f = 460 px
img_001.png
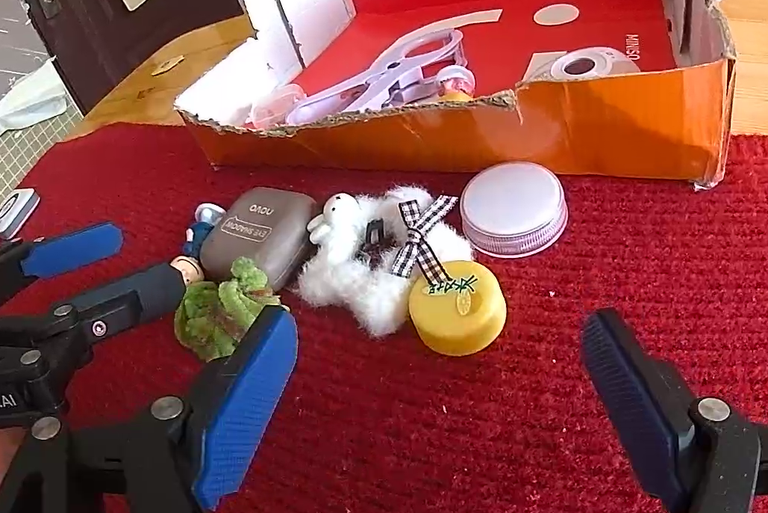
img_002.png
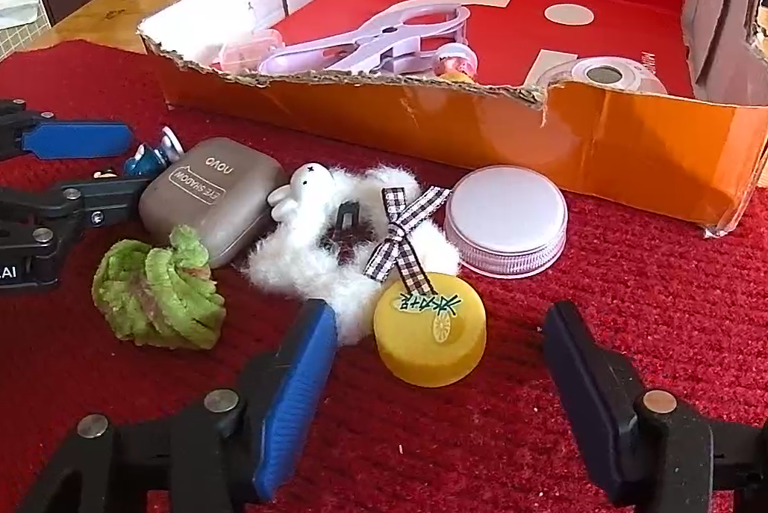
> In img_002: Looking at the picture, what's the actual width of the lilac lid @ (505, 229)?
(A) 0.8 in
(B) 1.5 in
B
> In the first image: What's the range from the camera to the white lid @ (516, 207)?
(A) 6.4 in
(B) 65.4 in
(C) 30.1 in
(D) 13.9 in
A
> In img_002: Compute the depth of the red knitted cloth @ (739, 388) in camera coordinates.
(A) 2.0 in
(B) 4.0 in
B
